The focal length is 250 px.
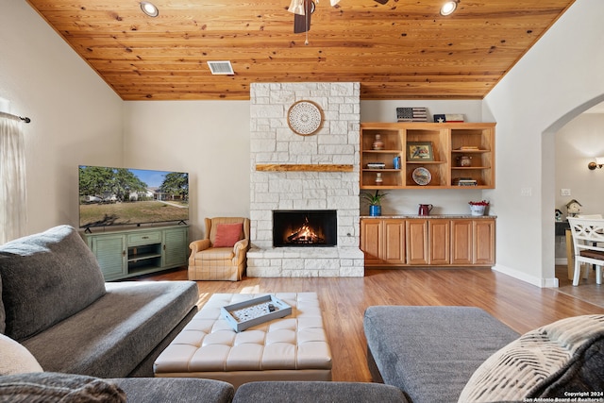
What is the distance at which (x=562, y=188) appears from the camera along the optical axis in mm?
4328

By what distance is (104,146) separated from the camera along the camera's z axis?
397 centimetres

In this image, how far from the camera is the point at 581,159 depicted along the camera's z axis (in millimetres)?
4316

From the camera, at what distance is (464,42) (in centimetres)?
338

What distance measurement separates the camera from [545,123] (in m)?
3.15

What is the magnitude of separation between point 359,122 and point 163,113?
3.39 meters

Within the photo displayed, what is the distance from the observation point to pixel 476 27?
319 cm

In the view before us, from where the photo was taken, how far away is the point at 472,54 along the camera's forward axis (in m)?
3.54

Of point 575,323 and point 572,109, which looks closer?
point 575,323

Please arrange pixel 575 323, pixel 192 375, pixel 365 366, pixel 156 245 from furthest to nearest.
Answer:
pixel 156 245, pixel 365 366, pixel 192 375, pixel 575 323

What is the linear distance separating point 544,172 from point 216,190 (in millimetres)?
4835

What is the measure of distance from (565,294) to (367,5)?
410cm

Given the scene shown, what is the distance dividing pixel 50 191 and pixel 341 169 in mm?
3879

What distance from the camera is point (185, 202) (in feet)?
13.8

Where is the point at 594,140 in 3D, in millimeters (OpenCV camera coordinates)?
(5068, -1064, 4324)

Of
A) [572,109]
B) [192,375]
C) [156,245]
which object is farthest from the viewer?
[156,245]

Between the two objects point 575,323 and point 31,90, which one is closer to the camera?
point 575,323

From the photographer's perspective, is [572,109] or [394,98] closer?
[572,109]

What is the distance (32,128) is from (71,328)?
288cm

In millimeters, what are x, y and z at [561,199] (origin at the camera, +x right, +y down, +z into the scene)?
(4499, -33, 4328)

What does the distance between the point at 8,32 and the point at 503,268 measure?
6904 millimetres

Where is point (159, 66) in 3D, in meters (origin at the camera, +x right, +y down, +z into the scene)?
(-2.12, -2.02, 3.73)

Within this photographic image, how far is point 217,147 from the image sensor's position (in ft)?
14.5
